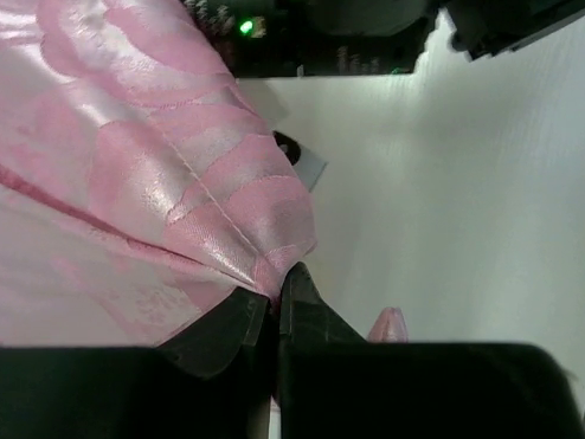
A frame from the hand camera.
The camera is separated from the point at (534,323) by 42 centimetres.
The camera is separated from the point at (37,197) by 18 centimetres.
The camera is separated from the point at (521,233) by 41 centimetres.
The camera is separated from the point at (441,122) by 42 centimetres.
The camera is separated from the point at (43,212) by 18 centimetres.
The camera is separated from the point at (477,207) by 42 centimetres.
